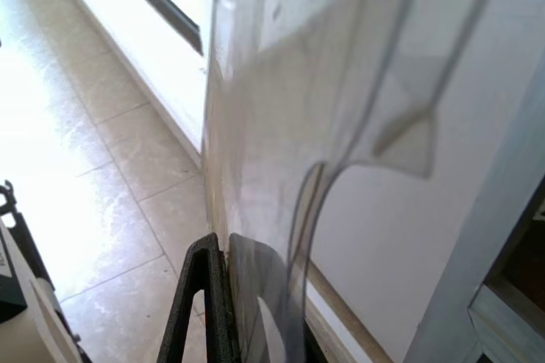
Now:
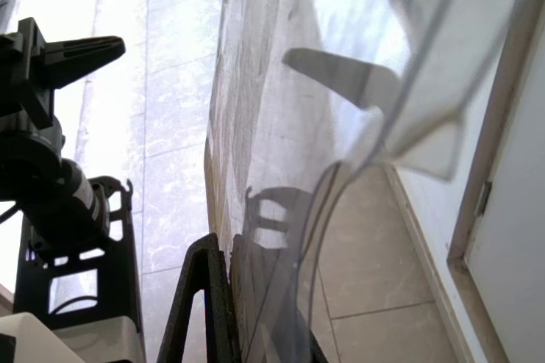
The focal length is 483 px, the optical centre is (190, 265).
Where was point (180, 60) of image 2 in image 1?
out of view
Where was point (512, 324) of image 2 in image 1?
[335, 265]
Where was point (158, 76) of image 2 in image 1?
out of view
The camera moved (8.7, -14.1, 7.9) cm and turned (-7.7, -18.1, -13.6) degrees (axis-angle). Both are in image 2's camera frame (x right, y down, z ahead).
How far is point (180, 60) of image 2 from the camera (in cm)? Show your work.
Match in image 1: out of view, so can't triangulate
Depth by eye ≈ 223.6 cm
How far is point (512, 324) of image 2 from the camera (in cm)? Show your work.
Match in image 1: (335, 265)
Lens distortion: small
With the camera's turn undone = (335, 265) rotated by (7.7, 18.1, 13.6) degrees = (529, 255)
Parallax in y = 255 − 324 = -69 px
Pixels from centre = 255 − 265 = -10 px
Depth = (focal length × move down − pixels from centre × move ahead) ÷ parallax = (483 × (-14.1) − (-10) × 7.9) ÷ (-69) = (-6810.3 − (-79)) ÷ (-69) = -6731.3 ÷ (-69) = 97.6 cm
